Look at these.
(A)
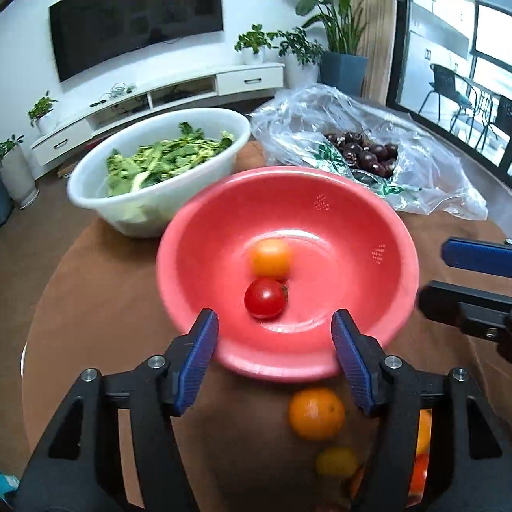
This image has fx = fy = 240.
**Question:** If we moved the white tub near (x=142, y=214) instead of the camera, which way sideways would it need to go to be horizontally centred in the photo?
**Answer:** right

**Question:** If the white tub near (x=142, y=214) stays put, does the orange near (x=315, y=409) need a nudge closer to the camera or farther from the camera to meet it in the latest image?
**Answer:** farther

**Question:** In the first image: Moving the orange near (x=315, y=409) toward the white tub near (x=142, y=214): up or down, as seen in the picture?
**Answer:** up

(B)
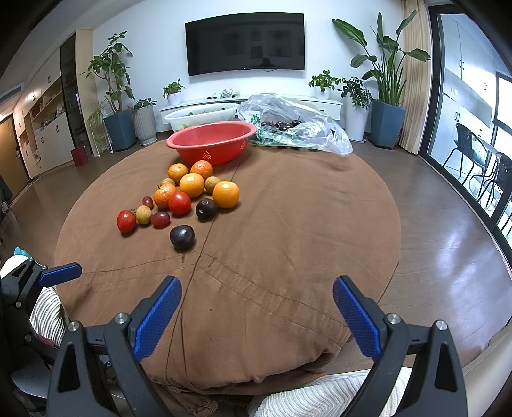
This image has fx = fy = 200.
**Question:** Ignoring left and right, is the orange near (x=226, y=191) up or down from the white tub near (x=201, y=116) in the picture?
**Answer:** down

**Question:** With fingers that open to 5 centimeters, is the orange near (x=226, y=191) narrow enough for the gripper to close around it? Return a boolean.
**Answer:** true

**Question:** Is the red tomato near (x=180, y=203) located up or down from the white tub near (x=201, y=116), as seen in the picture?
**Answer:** down

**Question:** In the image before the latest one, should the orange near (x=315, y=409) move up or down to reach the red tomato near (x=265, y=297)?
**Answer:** up

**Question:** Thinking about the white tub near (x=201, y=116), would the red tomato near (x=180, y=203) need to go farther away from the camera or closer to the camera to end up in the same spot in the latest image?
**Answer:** farther

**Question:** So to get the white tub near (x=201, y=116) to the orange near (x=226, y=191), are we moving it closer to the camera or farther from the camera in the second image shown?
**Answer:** closer

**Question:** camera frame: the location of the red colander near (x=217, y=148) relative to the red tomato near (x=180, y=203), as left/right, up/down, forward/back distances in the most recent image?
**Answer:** right: 3.1 centimeters, up: 10.5 centimeters, forward: 8.1 centimeters

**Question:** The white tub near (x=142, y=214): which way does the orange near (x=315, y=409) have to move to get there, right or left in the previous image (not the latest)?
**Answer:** left

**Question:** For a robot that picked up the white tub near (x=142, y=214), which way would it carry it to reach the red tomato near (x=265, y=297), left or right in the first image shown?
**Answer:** right

